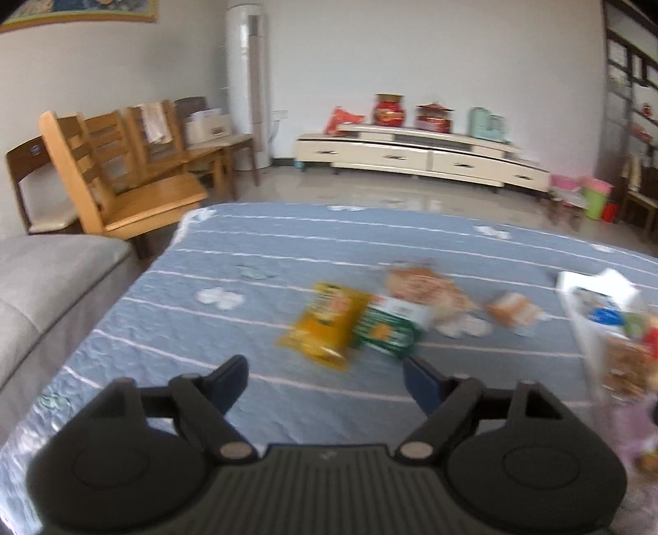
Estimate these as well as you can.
Prompt: Estimate the depth separation of pixel x=544, y=72 relative to pixel x=106, y=338. Use feet. Return JSON.
Response: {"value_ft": 4.8}

Prompt: How far away from the viewer does pixel x=450, y=341 sit in feet? Return JSON.
Response: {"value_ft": 1.0}

Prompt: How much farther into the scene does pixel x=535, y=189 lie than pixel x=92, y=358 in feet? Return JSON.
Response: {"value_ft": 6.5}

